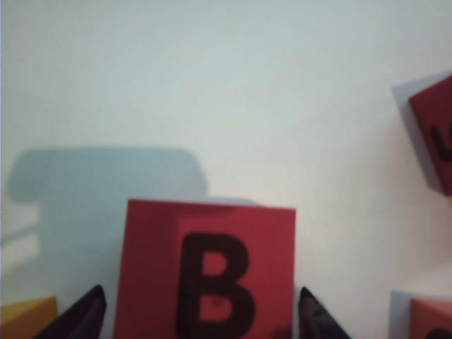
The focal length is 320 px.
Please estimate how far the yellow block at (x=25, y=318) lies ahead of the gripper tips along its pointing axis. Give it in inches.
Roughly 0.4 in ahead of the tips.
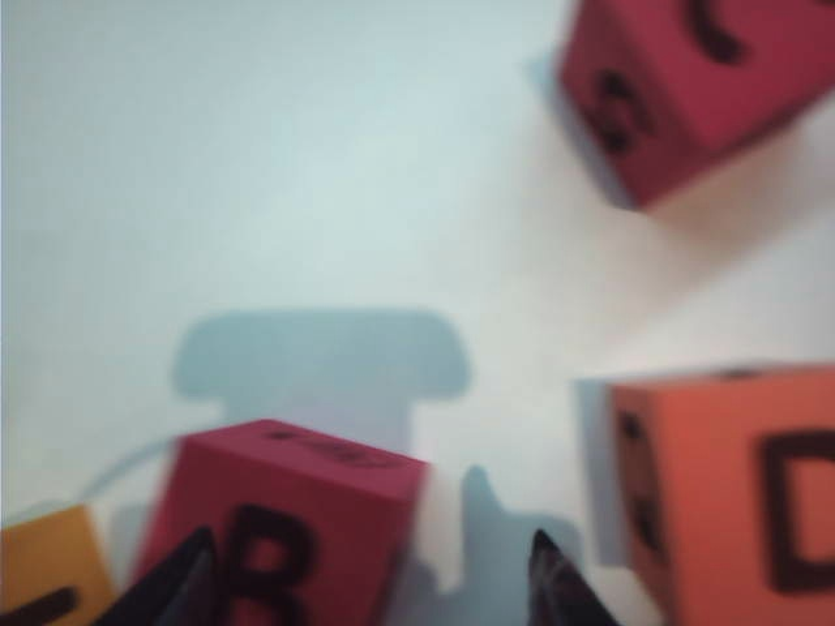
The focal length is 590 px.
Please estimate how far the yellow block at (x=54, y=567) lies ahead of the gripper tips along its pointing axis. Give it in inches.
Roughly 1.5 in ahead of the tips.
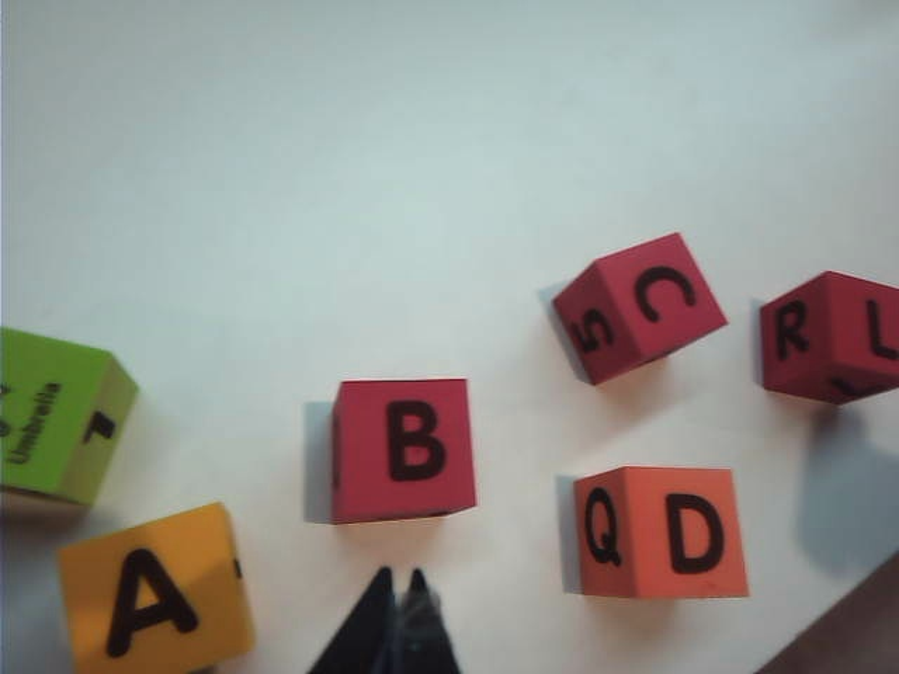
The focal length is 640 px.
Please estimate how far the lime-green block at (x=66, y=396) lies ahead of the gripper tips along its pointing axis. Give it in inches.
Roughly 4.5 in ahead of the tips.
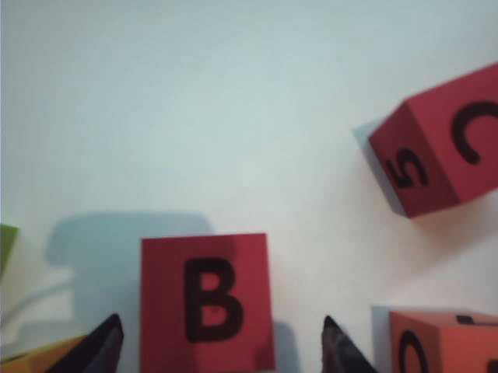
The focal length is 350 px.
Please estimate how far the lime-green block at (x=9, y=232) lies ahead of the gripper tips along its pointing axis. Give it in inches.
Roughly 3.3 in ahead of the tips.
